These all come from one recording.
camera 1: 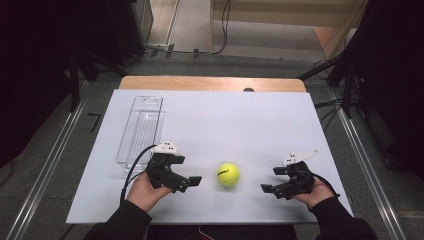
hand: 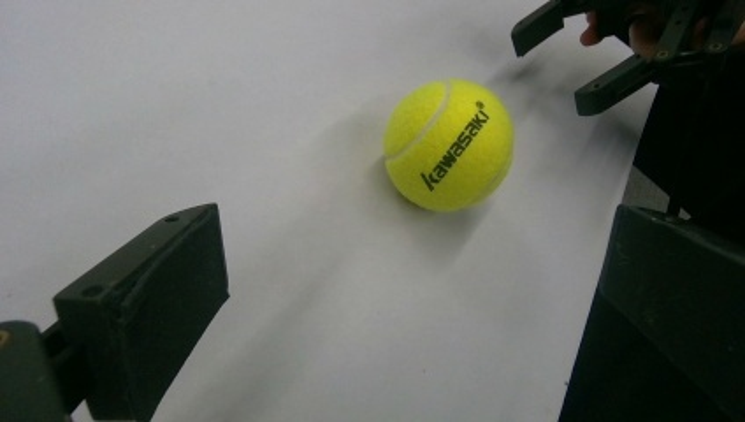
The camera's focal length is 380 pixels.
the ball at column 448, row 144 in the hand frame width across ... 6 centimeters.
